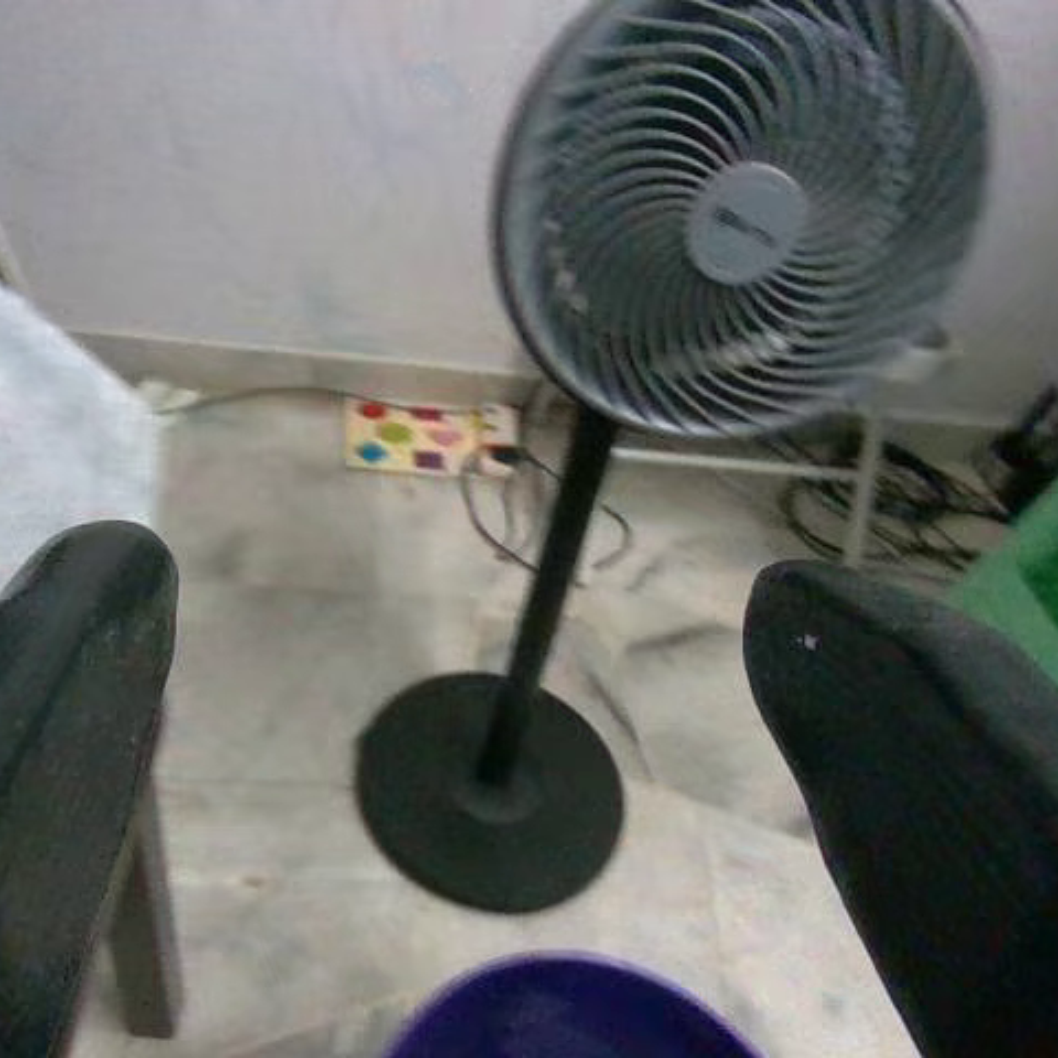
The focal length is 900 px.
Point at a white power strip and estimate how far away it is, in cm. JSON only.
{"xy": [430, 435], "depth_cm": 142.7}
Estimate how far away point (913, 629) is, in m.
0.076
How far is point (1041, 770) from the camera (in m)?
0.061
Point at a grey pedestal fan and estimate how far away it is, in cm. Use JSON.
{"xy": [732, 212], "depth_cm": 46.3}
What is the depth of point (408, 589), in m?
1.169
